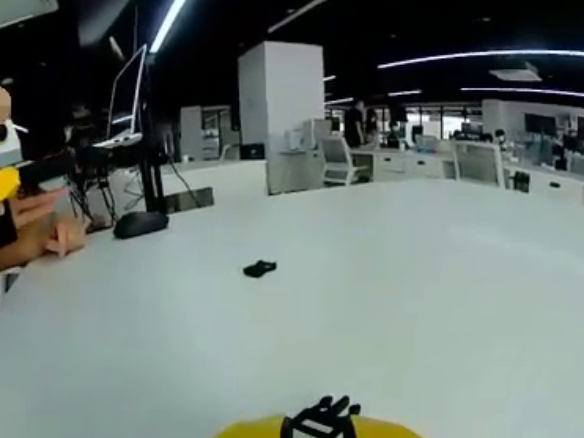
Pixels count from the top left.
i need the depth for the surface at column 66, row 435
Answer in a sentence.

Measured from the camera, the surface at column 66, row 435 is 11.7 cm away.

Of the two, the surface at column 129, row 98 and the surface at column 192, row 407, which is closest to the camera? Answer in a sentence.

When the surface at column 129, row 98 and the surface at column 192, row 407 are compared by distance to the camera, the closer is the surface at column 192, row 407.

Roughly how far is the surface at column 290, row 43 from the surface at column 554, row 240 in the actual scene? Answer in a sentence.

The surface at column 290, row 43 and the surface at column 554, row 240 sit about 556.0 cm from each other.

